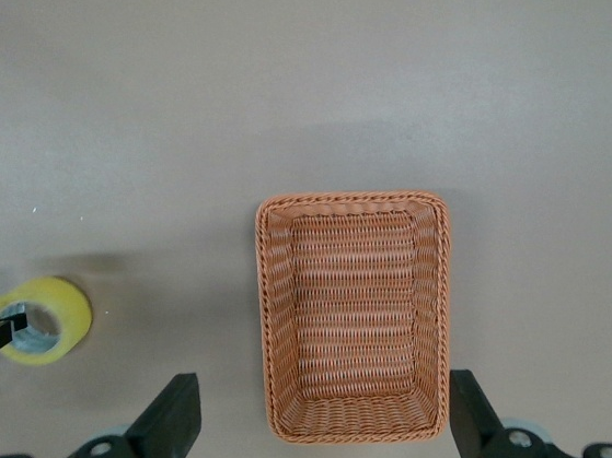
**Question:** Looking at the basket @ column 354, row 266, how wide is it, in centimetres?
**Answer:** Something like 24.2 centimetres.

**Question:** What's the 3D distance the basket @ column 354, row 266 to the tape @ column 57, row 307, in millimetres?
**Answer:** My estimate is 406 millimetres.

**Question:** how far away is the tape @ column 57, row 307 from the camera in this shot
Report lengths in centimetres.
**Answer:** Estimated at 56.7 centimetres.

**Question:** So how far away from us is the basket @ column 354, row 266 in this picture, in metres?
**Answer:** 0.600 metres.

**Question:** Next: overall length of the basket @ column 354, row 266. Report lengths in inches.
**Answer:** 13.4 inches end to end.

